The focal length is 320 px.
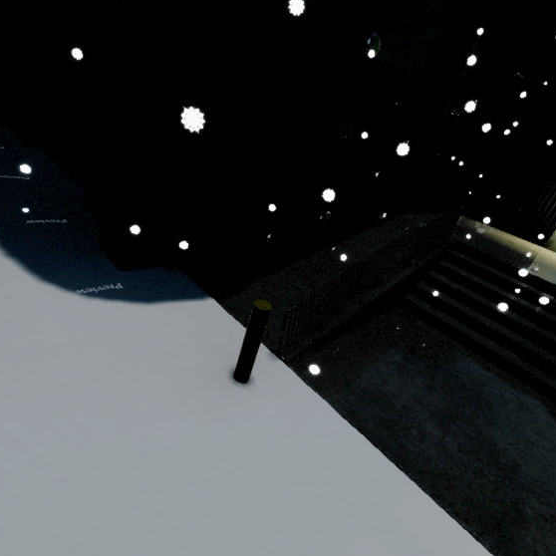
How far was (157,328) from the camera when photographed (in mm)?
4563

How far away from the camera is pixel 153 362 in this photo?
400 centimetres

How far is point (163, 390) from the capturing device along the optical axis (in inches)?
145

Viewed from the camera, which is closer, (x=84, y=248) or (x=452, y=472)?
(x=452, y=472)

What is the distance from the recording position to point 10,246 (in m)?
5.34

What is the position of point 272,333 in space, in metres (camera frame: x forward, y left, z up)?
(5.20, 0.08, -0.92)

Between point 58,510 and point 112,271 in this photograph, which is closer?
point 58,510

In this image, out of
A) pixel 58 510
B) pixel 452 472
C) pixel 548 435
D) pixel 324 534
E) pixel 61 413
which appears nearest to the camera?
pixel 58 510

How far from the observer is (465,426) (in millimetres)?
4539

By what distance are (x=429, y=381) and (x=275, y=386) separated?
2.85 metres

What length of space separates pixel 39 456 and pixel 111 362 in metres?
1.19

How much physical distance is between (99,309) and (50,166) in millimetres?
6816

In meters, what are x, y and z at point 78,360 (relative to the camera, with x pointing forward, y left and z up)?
(3.75, 2.29, -0.95)

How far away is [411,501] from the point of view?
10.7ft

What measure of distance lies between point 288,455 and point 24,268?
4.67 m

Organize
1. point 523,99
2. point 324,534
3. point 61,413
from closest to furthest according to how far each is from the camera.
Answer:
point 324,534 → point 61,413 → point 523,99

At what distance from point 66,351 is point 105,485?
1.75 metres

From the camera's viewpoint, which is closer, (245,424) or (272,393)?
(245,424)

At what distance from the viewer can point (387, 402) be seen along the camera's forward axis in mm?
4568

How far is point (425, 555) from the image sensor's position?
9.32 ft

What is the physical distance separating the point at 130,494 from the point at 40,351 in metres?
2.04

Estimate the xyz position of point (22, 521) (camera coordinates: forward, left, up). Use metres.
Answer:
(2.39, 1.87, -1.80)

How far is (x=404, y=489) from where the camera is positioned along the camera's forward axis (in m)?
3.35
